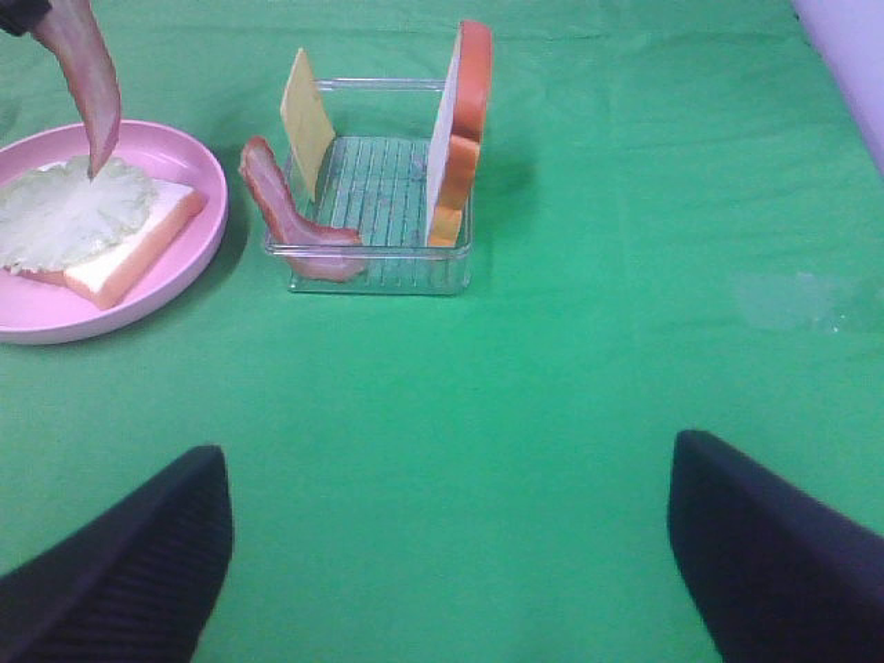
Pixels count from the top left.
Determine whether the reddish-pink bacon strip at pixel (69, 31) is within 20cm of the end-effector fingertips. no
